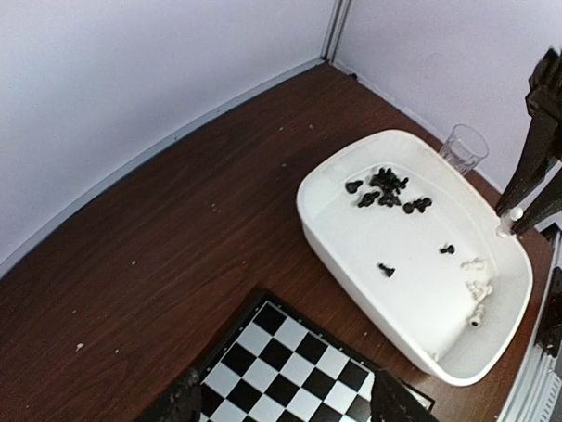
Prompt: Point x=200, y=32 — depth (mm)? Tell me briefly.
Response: The depth is 429 millimetres.

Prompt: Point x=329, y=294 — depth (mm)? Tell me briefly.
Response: The depth is 409 millimetres.

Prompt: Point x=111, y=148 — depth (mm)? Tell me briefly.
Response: The depth is 447 millimetres.

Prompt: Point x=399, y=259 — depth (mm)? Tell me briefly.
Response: The depth is 447 millimetres.

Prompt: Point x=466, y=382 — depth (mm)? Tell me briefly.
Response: The depth is 286 millimetres.

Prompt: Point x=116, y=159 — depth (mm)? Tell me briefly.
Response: The depth is 468 millimetres.

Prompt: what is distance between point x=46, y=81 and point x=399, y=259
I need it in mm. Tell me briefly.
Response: The distance is about 545 millimetres.

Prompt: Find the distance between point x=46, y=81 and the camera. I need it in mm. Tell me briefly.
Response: About 287 millimetres from the camera.

